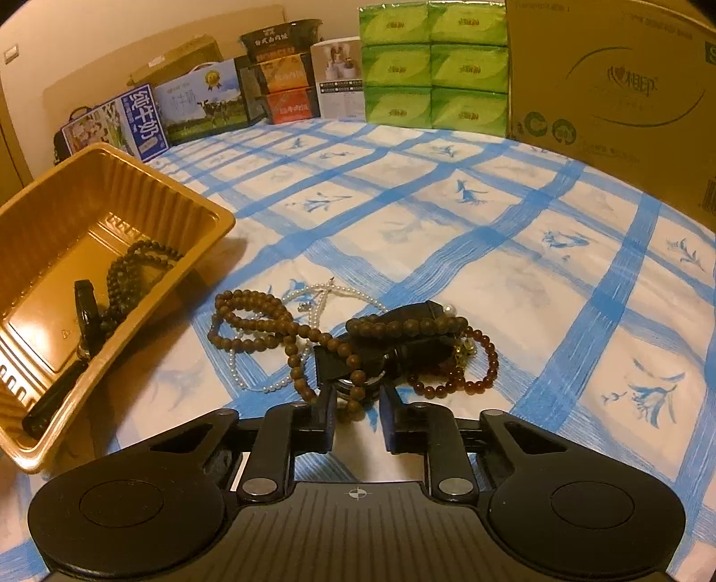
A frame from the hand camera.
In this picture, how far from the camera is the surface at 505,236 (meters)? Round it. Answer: 0.27 meters from the camera.
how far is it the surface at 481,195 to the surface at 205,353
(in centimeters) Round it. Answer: Around 30 centimeters, point to point.
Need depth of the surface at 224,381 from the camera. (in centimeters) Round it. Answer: 19 centimeters, roughly.
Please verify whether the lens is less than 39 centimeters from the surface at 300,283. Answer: Yes.
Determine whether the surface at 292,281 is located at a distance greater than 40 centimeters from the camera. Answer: No.
